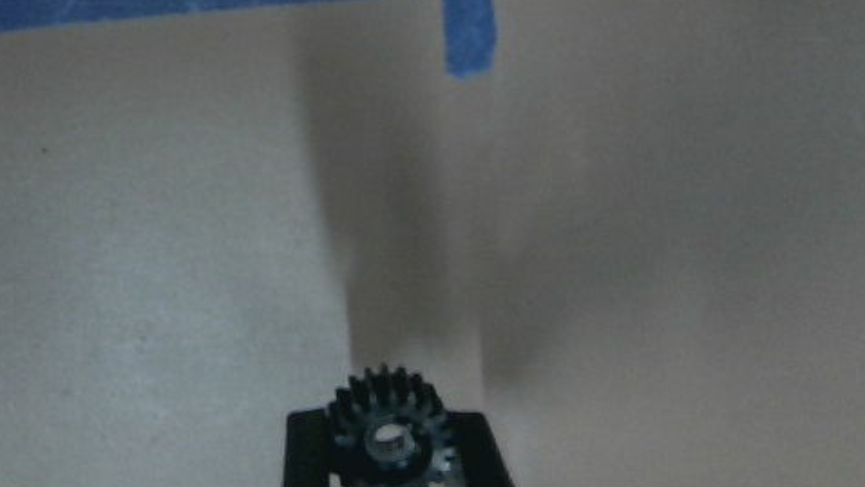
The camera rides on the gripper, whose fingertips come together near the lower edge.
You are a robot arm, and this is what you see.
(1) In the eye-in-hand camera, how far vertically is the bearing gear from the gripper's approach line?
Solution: up by 1.4 centimeters
